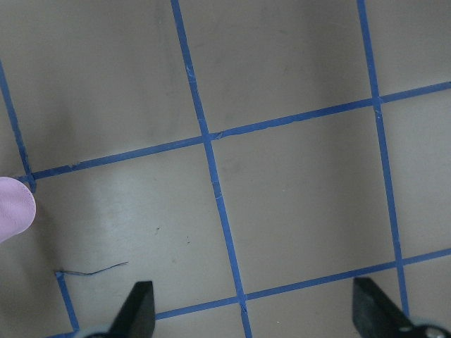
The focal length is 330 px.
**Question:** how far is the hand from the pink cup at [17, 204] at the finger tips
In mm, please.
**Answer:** It's 378 mm.

